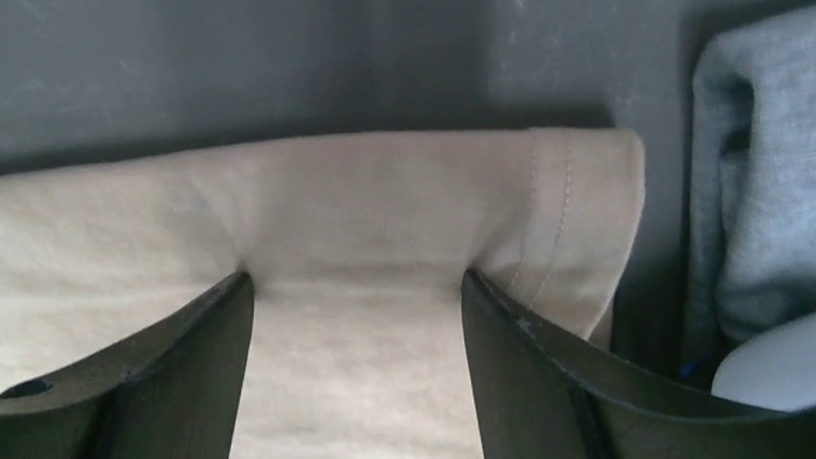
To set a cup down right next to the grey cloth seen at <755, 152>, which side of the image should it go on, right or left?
right
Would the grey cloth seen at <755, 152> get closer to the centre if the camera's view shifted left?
no
